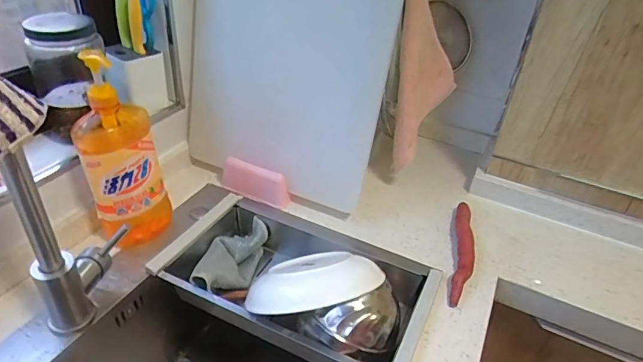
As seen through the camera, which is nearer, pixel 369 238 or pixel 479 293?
pixel 479 293

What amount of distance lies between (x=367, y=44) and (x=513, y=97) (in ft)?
1.06

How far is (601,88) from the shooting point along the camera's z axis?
0.69 metres

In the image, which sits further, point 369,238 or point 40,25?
point 369,238

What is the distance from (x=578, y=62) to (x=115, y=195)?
0.72 meters

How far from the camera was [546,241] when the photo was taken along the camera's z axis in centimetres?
75.4

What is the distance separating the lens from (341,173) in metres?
1.36

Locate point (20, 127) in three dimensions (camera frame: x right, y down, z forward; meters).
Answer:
(-0.254, -0.045, 0.372)

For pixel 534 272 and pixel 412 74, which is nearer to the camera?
pixel 534 272

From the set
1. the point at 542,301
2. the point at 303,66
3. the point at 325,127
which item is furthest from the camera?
the point at 325,127

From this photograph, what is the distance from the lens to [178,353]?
2.406 feet

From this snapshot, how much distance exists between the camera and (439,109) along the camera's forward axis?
39.38 inches

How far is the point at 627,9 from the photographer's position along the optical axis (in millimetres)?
631

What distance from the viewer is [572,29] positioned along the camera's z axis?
2.165 feet

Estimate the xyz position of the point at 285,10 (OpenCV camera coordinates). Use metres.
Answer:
(-0.076, -0.359, 0.930)

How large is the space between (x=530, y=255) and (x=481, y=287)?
12.4 centimetres

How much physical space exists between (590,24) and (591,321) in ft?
1.43

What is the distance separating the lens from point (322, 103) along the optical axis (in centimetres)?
118.4

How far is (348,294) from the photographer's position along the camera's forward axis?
22.23 inches

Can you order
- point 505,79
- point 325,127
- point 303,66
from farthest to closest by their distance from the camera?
point 325,127 → point 303,66 → point 505,79

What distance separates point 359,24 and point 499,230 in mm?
475

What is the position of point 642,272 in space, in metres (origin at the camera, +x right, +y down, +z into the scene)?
(0.516, 0.148, 0.710)

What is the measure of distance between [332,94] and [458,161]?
362mm
